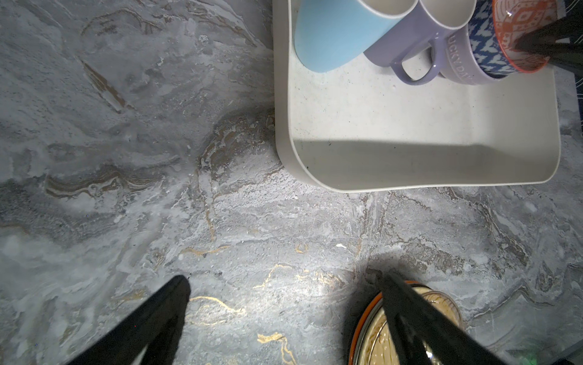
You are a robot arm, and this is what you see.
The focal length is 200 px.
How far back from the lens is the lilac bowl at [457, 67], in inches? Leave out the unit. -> 10.6
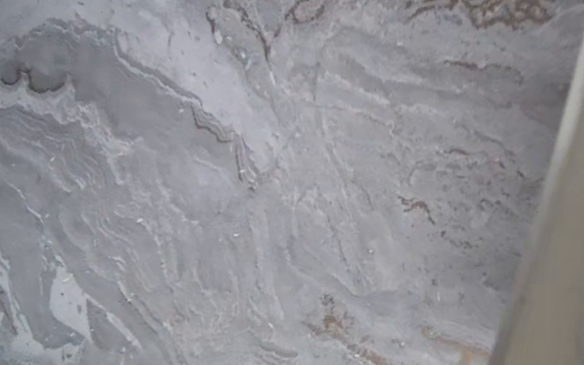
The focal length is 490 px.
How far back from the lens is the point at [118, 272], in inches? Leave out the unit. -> 9.1
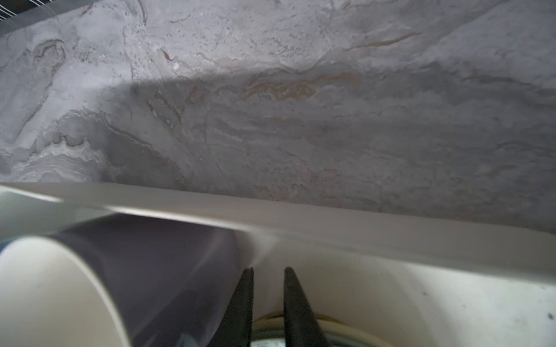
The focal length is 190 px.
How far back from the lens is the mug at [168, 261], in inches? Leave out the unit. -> 3.3
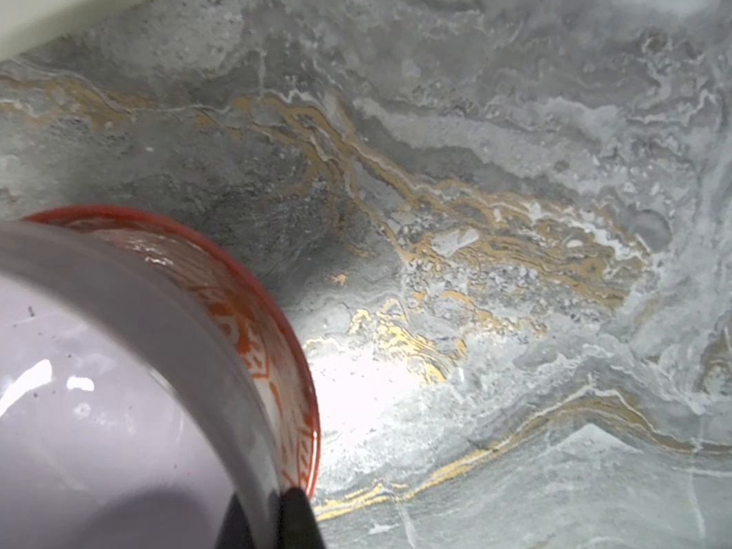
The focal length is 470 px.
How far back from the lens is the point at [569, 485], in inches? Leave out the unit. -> 8.0
